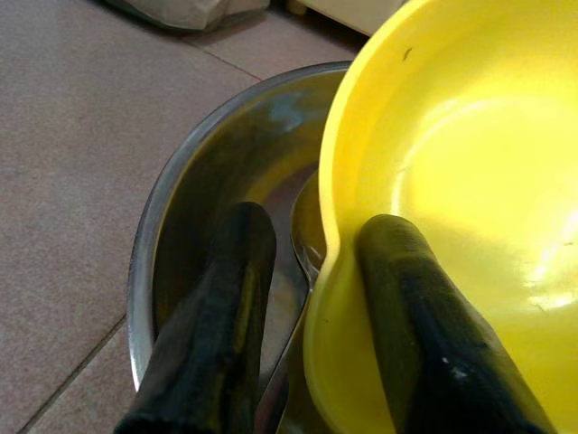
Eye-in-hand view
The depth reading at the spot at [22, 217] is 4.8 inches.
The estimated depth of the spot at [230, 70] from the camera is 8.6 inches.
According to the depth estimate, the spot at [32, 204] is 4.9 inches from the camera.
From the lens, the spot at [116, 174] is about 5.6 inches away.
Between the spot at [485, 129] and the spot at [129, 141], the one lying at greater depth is the spot at [129, 141].
